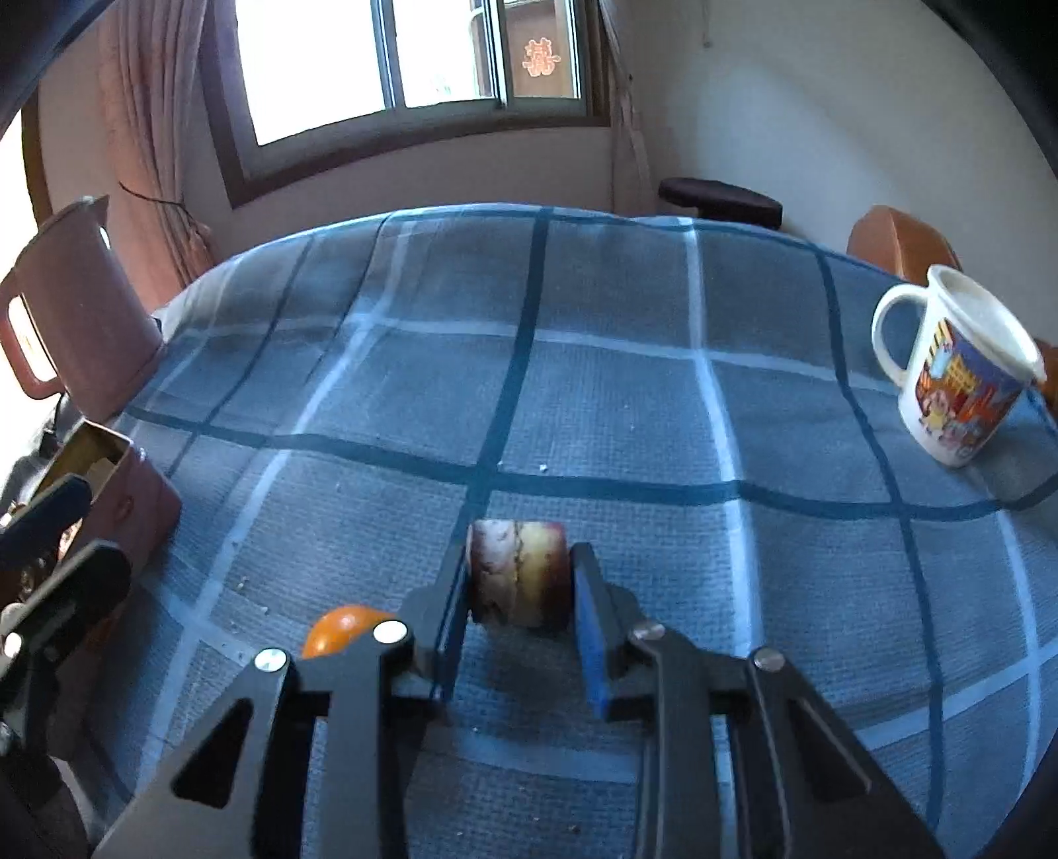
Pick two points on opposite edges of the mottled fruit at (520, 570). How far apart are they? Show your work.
Physical span ≈ 3.1 cm
Opposite edges: (518, 627), (522, 521)
Span in pixels = √((522 − 518)² + (627 − 521)²) = 106 px
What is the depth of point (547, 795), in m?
0.084
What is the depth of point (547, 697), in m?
0.107
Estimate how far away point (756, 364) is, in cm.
20.4
